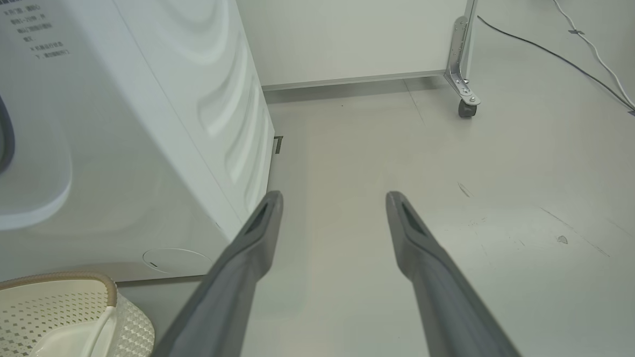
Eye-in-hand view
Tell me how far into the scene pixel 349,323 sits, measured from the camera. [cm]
~42.3 centimeters
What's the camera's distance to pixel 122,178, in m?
~0.296 meters
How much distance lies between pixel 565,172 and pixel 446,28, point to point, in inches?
~19.5 inches
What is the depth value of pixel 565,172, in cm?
~59.3 centimeters
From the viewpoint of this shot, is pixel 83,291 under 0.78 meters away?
Yes
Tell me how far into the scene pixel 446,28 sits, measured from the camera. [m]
~0.759 meters
